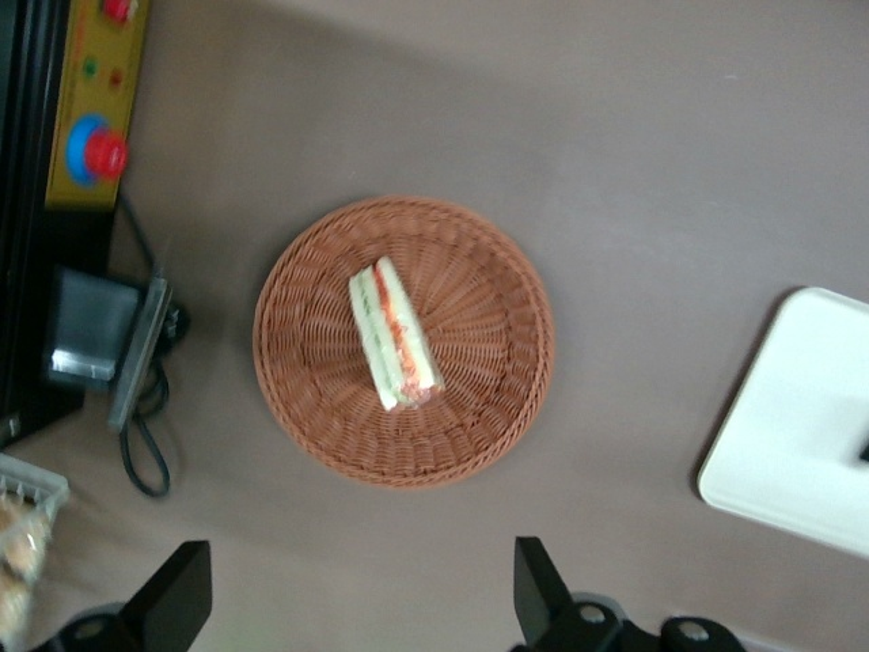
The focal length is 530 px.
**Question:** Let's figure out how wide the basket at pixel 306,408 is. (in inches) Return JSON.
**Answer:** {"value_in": 11.6}

